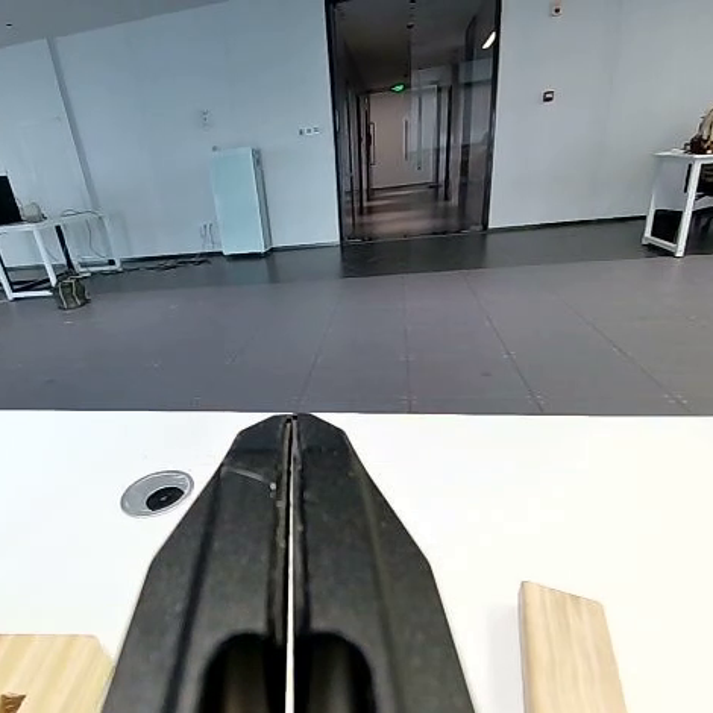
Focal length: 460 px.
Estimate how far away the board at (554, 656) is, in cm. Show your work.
Real size ≈ 4.2 cm
Edge pixels: (522, 658), (613, 653)
Size in the image = sqrt((613 - 522)^2 + (658 - 653)^2) = 91 px
Depth = focal length * real size / size in the image = 460 * 4.2 / 91 = 21.2 cm
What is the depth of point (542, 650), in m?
0.207
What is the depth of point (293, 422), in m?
0.087
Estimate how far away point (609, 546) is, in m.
0.272
